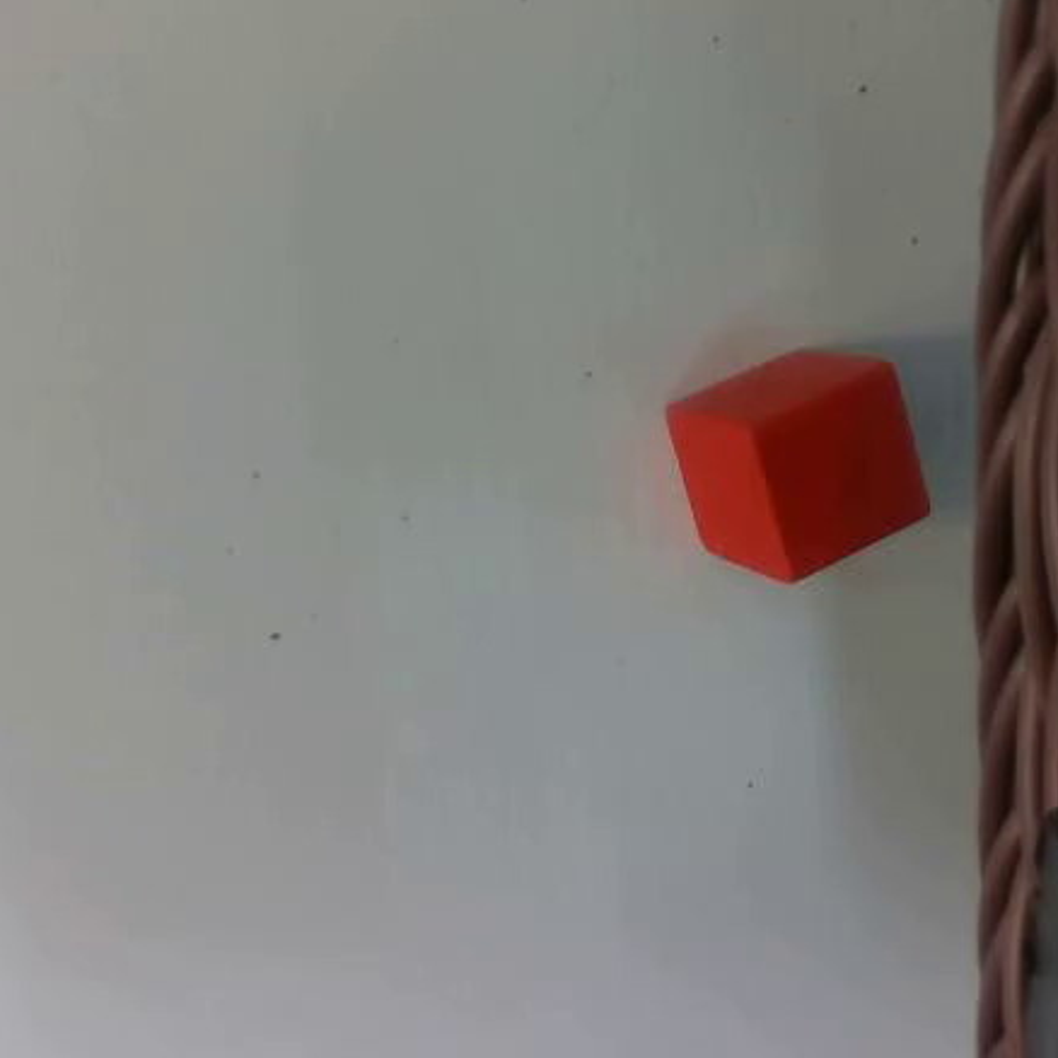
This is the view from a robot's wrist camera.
Q1. I'm curious how wide the small red cube is.
1) 8.2 centimetres
2) 1.9 centimetres
3) 3.9 centimetres
A1. 3) 3.9 centimetres

Q2. The small red cube — depth?
1) 23.6 centimetres
2) 10.8 centimetres
A2. 1) 23.6 centimetres

